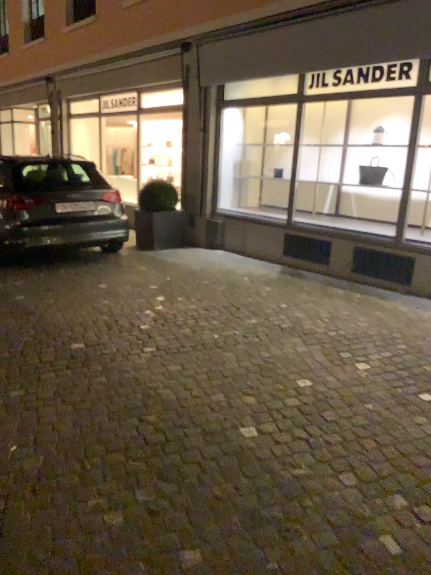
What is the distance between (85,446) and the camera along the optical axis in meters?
2.41

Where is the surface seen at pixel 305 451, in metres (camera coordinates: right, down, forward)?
(0.45, 0.84, 2.39)

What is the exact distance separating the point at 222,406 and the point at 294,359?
0.85 m

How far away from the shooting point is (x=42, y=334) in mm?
3867

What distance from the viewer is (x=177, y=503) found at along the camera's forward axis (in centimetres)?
202

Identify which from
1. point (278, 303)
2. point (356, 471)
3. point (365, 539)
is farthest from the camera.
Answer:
point (278, 303)

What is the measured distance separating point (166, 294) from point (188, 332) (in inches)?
42.7

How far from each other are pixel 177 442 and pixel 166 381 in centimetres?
69

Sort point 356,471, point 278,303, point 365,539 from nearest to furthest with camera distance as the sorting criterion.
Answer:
point 365,539 → point 356,471 → point 278,303

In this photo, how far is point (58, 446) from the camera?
2406 mm

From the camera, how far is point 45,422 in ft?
8.63

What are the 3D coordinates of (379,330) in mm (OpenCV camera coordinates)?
(1375, 409, 4027)

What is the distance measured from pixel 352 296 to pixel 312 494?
3.09m

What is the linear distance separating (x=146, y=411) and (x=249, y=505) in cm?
93

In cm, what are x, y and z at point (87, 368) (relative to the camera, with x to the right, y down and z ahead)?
(-86, 59, 328)

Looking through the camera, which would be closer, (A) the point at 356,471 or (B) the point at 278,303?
(A) the point at 356,471

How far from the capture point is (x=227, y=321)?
4219 millimetres

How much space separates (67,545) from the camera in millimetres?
1795

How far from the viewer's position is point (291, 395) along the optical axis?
294 centimetres

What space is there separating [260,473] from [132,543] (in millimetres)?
667

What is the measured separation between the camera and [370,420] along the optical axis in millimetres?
2682

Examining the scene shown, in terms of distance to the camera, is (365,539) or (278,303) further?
(278,303)
